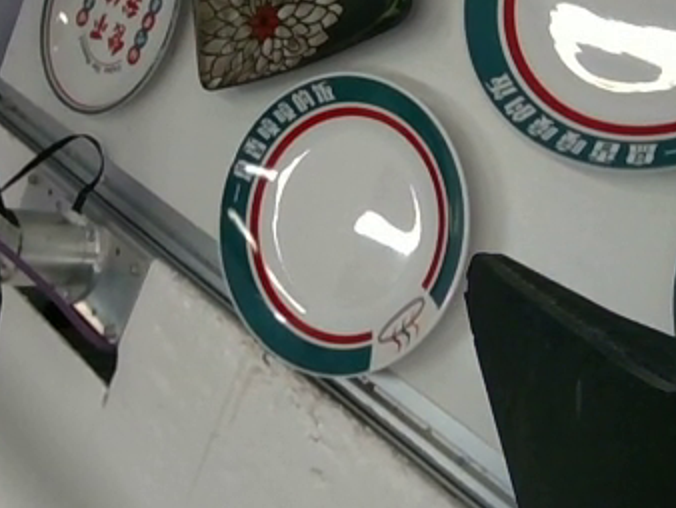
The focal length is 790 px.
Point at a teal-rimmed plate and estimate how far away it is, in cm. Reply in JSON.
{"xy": [349, 223], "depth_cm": 53.1}
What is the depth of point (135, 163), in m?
0.690
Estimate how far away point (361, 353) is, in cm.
50.0
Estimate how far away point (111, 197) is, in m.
0.706
